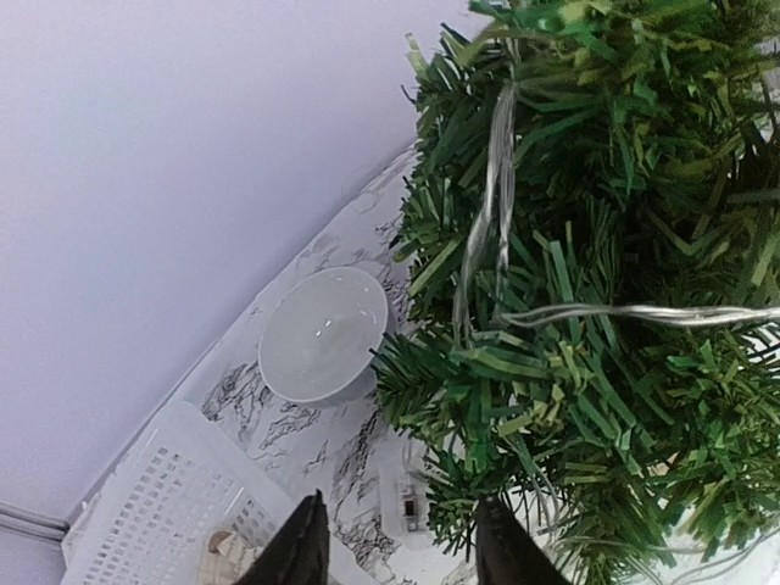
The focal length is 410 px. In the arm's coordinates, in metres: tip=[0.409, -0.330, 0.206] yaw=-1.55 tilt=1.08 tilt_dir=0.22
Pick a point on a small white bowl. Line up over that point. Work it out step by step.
Small white bowl: at (323, 332)
Where the gripper would land: (439, 522)
Gap right in the picture ≈ -0.135 m
Gap up in the picture ≈ 0.174 m
Picture right, in the arm's axes = (cos(yaw), sin(yaw)) = (cos(-1.55), sin(-1.55)) = (0.021, -1.000)
Picture up, in the arm's axes = (-sin(yaw), cos(yaw)) = (1.000, 0.021)
Move = gap right * picture right + gap up * picture up = -0.135 * (0.021, -1.000) + 0.174 * (1.000, 0.021) = (0.171, 0.139) m
New position = tip + move = (0.409, -0.330) + (0.171, 0.139) = (0.580, -0.191) m
Length of the move = sqrt(0.171^2 + 0.139^2) = 0.220 m
Lined up before moving (within 0.02 m)? 0.220 >= 0.02, so no
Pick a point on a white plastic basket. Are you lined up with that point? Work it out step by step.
White plastic basket: at (185, 484)
Where the gripper would land: (439, 522)
Gap right in the picture ≈ -0.252 m
Gap up in the picture ≈ 0.033 m
Picture right, in the arm's axes = (cos(yaw), sin(yaw)) = (cos(-1.55), sin(-1.55)) = (0.021, -1.000)
Picture up, in the arm's axes = (-sin(yaw), cos(yaw)) = (1.000, 0.021)
Move = gap right * picture right + gap up * picture up = -0.252 * (0.021, -1.000) + 0.033 * (1.000, 0.021) = (0.028, 0.253) m
New position = tip + move = (0.409, -0.330) + (0.028, 0.253) = (0.437, -0.077) m
Length of the move = sqrt(0.028^2 + 0.253^2) = 0.255 m
Lined up (within 0.02 m)? 0.255 >= 0.02, so no
